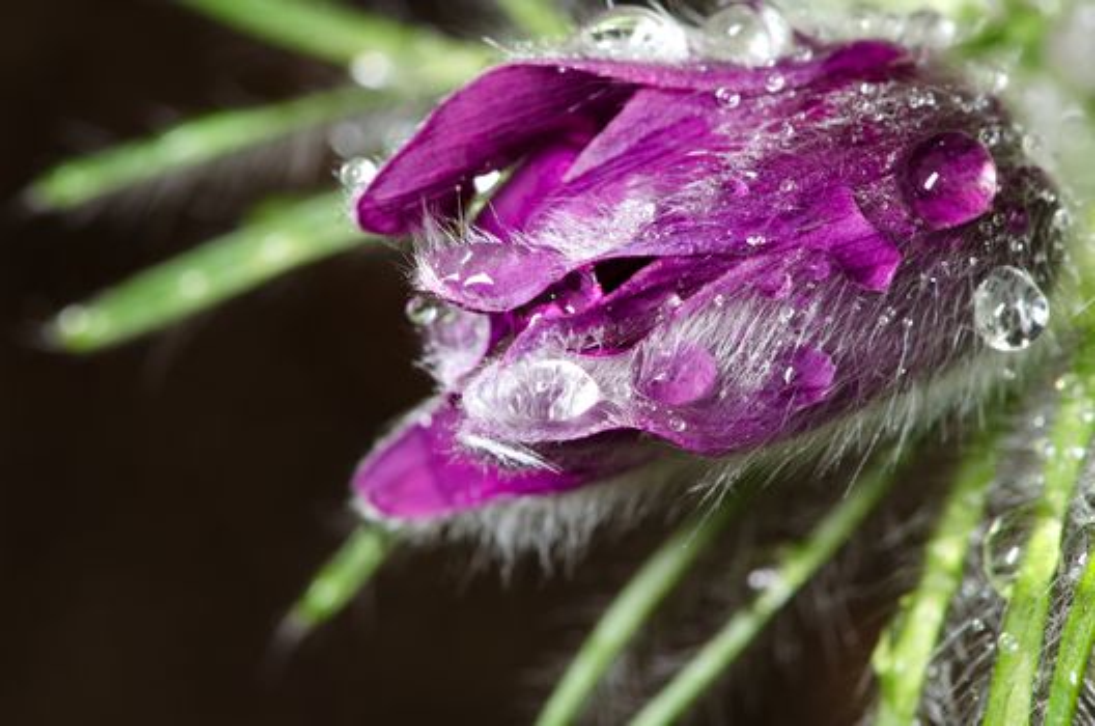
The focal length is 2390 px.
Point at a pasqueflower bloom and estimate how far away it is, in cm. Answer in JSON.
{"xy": [697, 256], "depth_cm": 10.7}
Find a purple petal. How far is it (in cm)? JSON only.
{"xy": [463, 473], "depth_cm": 12.1}
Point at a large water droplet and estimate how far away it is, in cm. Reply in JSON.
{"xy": [531, 397], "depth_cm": 10.5}
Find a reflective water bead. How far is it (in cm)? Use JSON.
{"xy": [635, 36], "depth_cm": 11.7}
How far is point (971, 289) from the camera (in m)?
0.115
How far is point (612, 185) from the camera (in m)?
0.111
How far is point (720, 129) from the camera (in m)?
0.113
